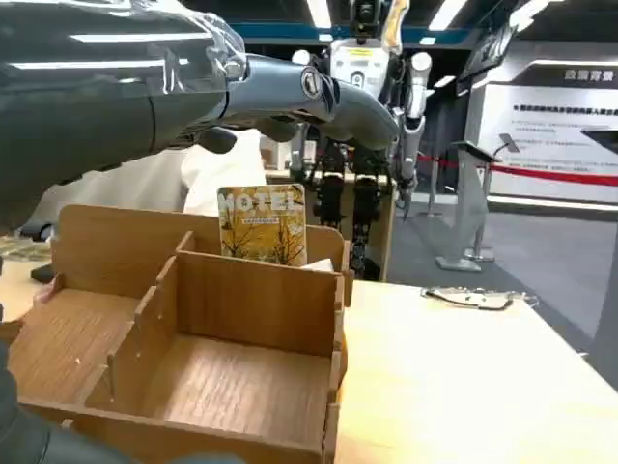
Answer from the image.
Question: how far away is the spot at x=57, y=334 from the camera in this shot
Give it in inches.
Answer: ~9.7 inches.

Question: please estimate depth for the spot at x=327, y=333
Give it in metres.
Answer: ~0.245 metres.

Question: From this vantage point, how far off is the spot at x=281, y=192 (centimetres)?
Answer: ~25.6 centimetres.

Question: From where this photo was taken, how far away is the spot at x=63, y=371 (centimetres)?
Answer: ~22.2 centimetres.

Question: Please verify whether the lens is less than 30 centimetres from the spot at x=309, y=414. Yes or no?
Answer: Yes.

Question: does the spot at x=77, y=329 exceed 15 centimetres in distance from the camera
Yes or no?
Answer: Yes.

